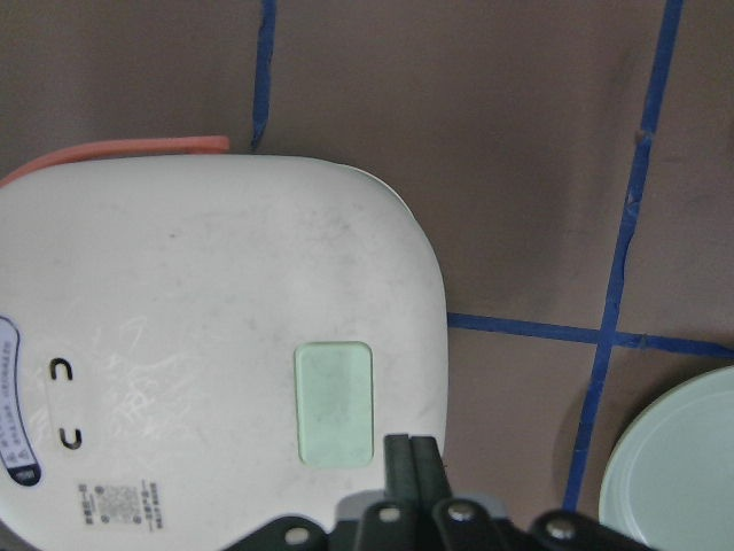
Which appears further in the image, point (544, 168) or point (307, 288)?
point (544, 168)

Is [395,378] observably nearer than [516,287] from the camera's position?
Yes

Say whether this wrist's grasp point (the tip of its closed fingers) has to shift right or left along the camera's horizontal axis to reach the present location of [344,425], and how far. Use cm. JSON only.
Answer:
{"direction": "left", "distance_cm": 2.1}

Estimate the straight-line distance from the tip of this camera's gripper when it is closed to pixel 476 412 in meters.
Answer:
0.23

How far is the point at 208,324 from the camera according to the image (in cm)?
17.4

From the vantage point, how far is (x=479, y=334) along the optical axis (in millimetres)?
365

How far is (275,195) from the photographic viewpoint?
170mm

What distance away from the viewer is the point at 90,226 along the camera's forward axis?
6.86 inches

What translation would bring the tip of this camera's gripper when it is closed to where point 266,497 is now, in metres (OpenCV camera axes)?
(-0.049, 0.019, 0.027)

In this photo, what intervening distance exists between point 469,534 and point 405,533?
0.043 ft

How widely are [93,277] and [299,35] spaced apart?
0.22m

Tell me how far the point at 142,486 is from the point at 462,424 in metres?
0.24

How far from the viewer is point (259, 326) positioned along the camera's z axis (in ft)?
0.57

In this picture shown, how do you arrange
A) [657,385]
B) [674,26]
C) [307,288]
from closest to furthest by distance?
[307,288] → [674,26] → [657,385]

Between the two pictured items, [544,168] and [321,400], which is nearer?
[321,400]

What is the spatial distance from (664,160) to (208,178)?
0.949 feet

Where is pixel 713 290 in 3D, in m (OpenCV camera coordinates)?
(0.225, 0.013, 0.350)

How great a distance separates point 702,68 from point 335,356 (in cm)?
30.0

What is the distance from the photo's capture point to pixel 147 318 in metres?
0.17

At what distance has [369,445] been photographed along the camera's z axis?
0.598ft

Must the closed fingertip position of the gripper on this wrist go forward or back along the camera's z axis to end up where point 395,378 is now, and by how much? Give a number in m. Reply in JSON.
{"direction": "forward", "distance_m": 0.020}

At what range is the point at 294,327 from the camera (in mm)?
174

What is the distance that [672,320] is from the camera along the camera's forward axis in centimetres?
35.6

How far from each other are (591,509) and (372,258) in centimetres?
32.3

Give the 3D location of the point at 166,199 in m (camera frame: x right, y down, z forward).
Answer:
(-0.067, -0.024, 0.173)

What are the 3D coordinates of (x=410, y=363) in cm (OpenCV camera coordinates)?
(1.2, 3.1, 18.0)

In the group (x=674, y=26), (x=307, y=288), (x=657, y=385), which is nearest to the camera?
(x=307, y=288)
